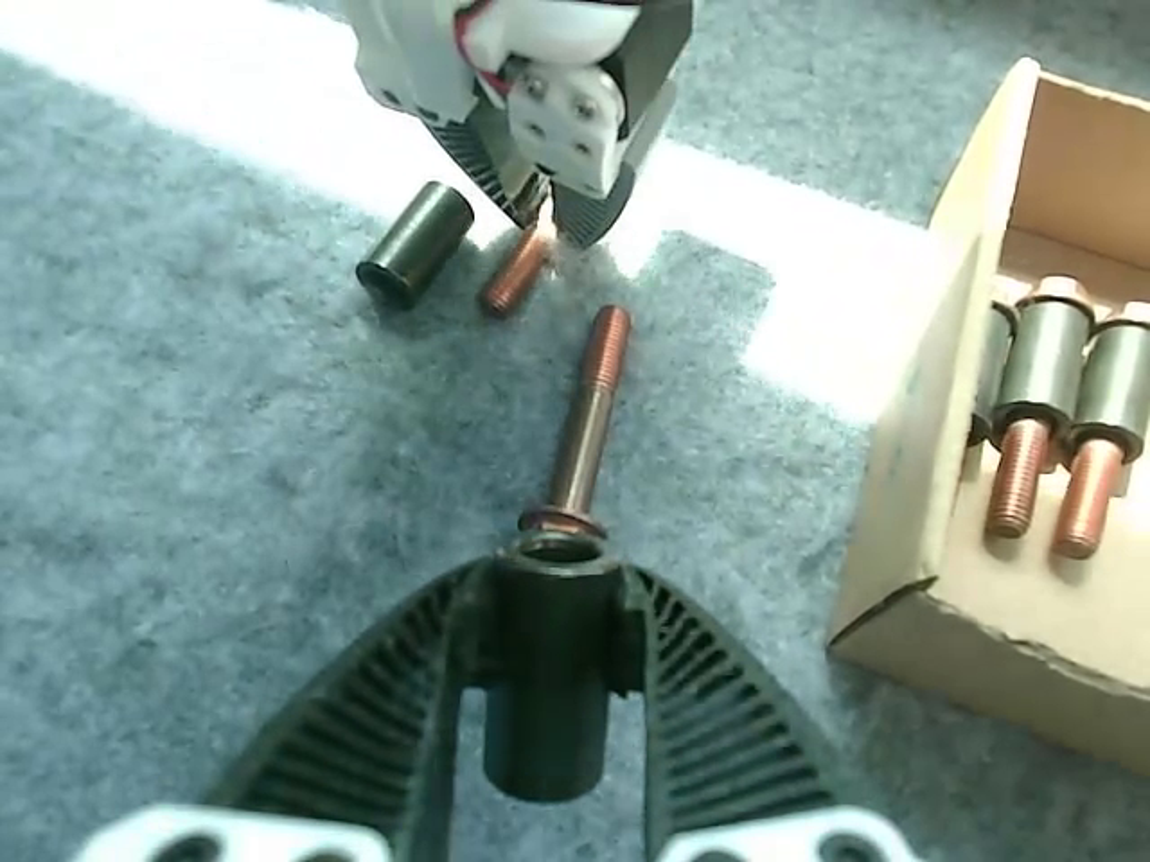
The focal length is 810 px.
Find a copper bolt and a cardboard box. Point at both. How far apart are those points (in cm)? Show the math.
Copper bolt: pixel (1028, 435), depth ~ 19.8 cm
Cardboard box: pixel (1028, 665), depth ~ 14.1 cm
Offset across the image ~ 5.0 cm
Depth offset = 19.8 - 14.1 = 5.7 cm
Distance = sqrt(offset across the image**2 + depth offset**2) = sqrt(5.0**2 + 5.7**2) = 7.6 cm
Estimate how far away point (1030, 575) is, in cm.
19.3
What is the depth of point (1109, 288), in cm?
23.8
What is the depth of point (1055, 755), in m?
0.17
